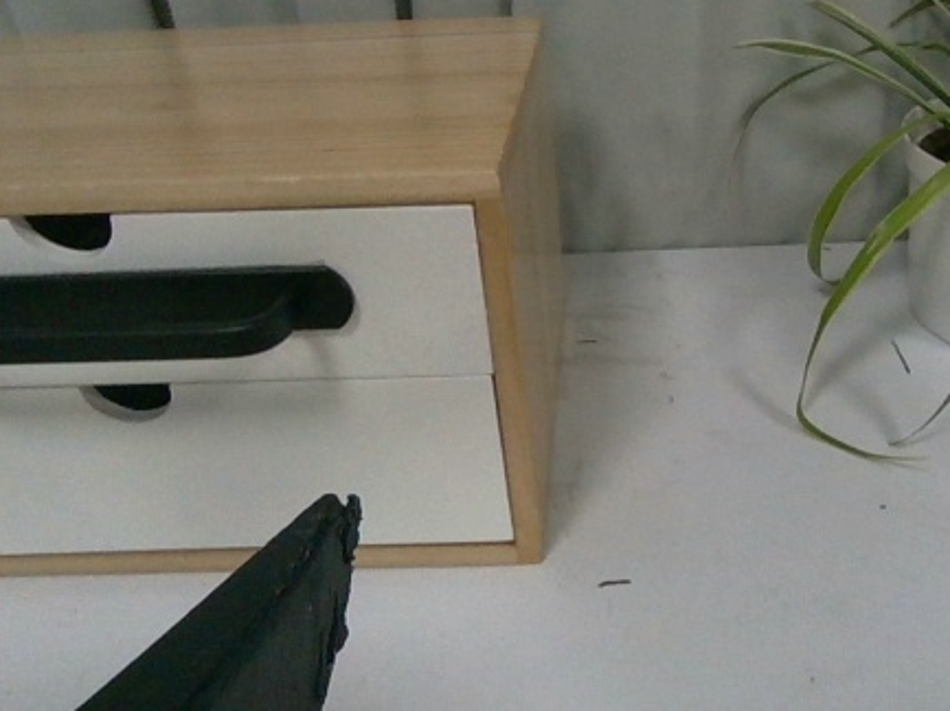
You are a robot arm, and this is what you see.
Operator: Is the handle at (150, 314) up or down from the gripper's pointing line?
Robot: Down.
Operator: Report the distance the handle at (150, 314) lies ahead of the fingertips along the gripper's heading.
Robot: 0.204m.
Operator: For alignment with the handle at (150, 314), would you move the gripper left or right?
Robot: Left.
